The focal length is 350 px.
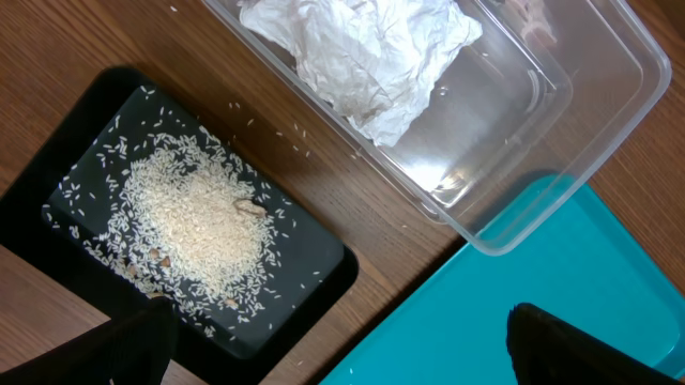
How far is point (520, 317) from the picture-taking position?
0.294ft

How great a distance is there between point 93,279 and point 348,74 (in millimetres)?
311

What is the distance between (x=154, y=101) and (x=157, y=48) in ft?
0.15

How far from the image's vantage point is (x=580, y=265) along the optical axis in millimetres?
376

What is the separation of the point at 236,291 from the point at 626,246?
1.366 feet

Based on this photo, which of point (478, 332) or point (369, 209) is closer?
point (369, 209)

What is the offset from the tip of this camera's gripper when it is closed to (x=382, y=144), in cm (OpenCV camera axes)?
(3.6, -7.8, 22.3)

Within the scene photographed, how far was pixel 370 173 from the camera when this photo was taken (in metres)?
0.34

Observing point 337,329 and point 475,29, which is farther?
point 337,329

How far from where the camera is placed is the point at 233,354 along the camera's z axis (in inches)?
14.34

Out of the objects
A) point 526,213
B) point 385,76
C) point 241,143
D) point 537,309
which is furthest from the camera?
point 241,143

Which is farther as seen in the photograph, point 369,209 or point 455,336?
point 455,336

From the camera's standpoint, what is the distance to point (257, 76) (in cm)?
31.6

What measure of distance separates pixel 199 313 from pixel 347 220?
177mm

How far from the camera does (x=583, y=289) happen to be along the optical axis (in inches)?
15.04

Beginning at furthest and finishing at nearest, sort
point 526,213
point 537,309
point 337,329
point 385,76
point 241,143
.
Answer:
point 337,329, point 241,143, point 385,76, point 526,213, point 537,309

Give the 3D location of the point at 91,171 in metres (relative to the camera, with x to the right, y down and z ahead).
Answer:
(-0.233, -0.020, 0.318)

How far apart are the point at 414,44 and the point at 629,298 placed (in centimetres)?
37.2

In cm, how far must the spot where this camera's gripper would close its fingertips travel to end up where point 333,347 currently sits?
30.7

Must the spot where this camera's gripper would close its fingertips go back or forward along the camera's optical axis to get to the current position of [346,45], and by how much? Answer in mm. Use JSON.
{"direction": "forward", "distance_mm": 171}

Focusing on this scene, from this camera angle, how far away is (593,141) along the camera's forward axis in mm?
254

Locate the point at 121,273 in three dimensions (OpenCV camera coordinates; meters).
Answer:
(-0.218, 0.078, 0.337)

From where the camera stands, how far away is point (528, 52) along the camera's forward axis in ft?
1.06

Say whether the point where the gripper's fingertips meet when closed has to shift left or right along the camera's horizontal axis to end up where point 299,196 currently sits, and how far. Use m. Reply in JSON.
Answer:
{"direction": "left", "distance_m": 0.043}

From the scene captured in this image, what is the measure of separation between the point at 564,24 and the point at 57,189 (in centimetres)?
45.8

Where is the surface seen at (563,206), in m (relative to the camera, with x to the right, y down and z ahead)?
(0.229, 0.014, 0.360)

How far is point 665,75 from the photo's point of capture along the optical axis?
0.24 meters
